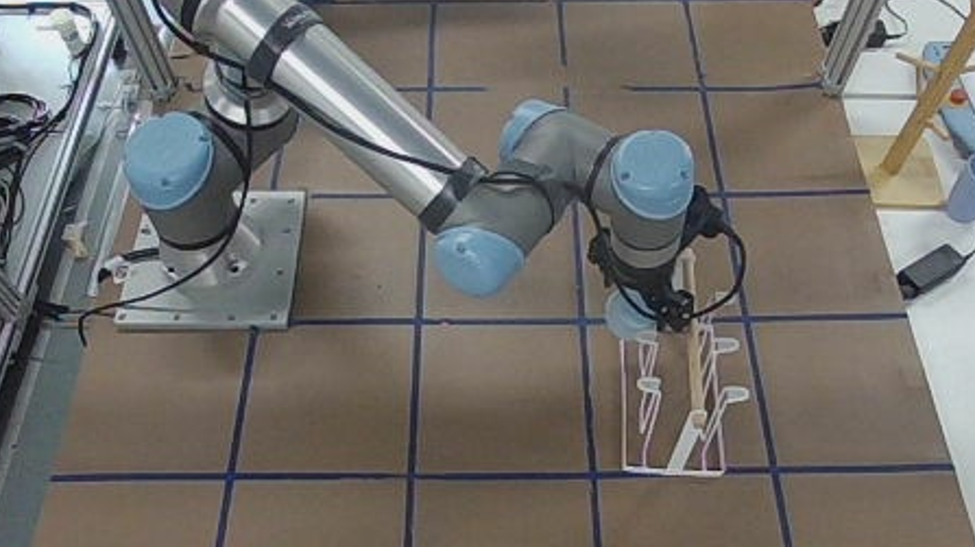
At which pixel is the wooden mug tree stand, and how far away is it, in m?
(910, 166), 1.401 m
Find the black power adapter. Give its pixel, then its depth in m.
(928, 271), 1.285 m
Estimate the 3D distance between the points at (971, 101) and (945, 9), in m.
0.306
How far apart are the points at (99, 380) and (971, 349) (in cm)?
129.4
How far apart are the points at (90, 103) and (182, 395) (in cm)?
163.7
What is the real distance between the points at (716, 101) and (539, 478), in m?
0.767
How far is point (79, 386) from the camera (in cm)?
112.8
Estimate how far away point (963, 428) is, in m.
1.173
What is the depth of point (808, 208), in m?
1.277
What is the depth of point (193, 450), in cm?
108.3
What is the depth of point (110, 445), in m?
1.085
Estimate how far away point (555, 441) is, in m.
1.087
